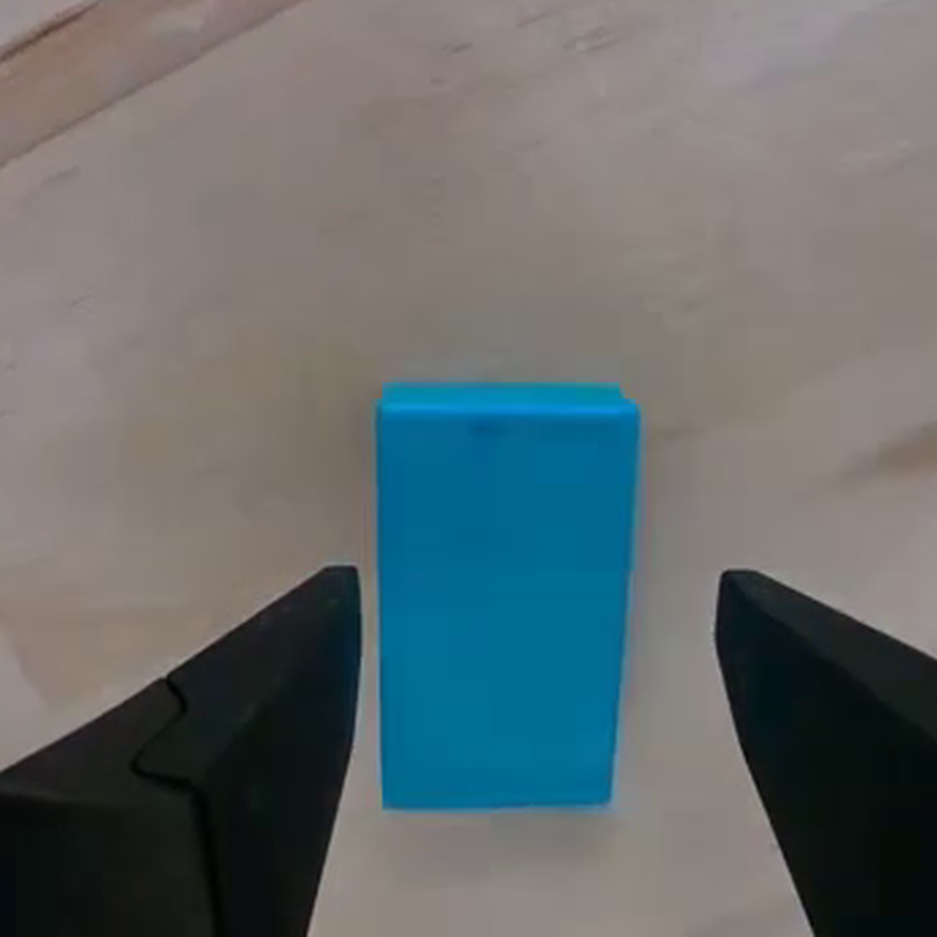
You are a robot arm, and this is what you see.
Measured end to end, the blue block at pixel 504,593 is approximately 0.064 metres.
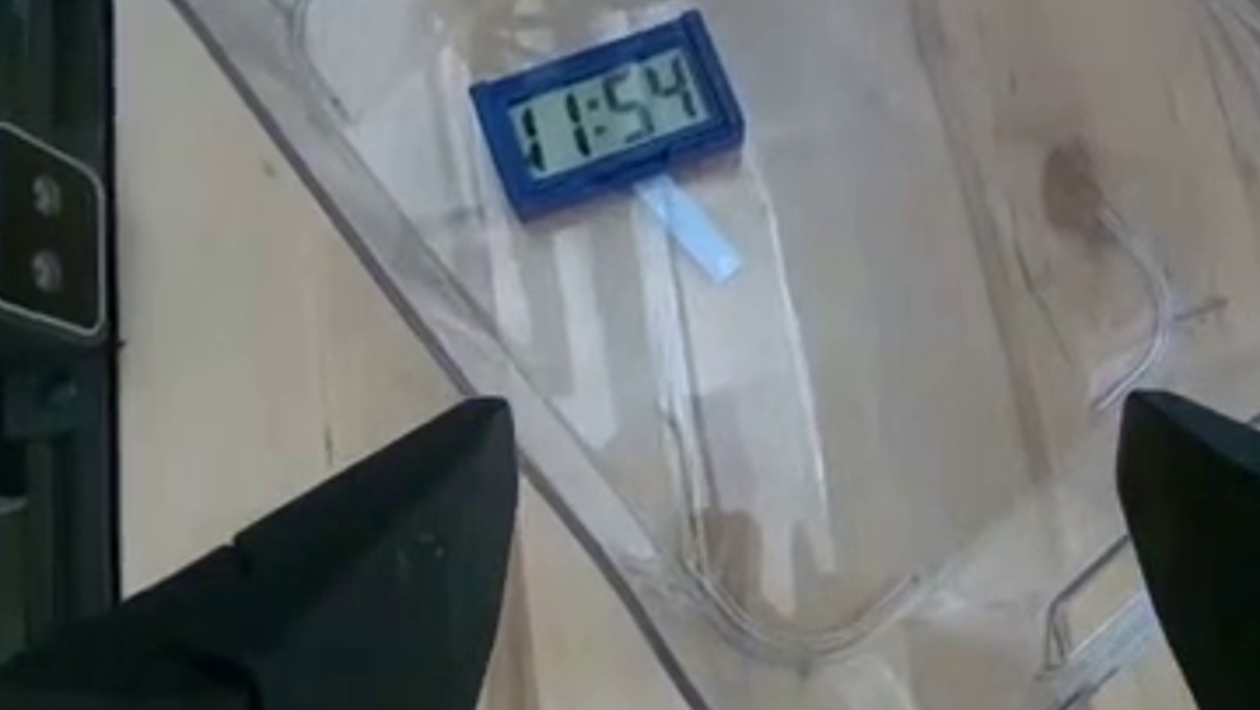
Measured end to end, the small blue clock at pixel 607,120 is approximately 0.062 metres.
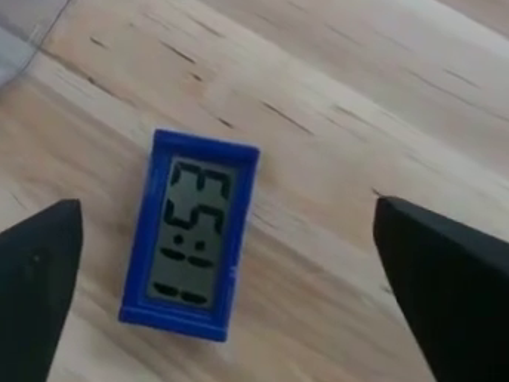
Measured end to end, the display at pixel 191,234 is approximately 0.061 metres.
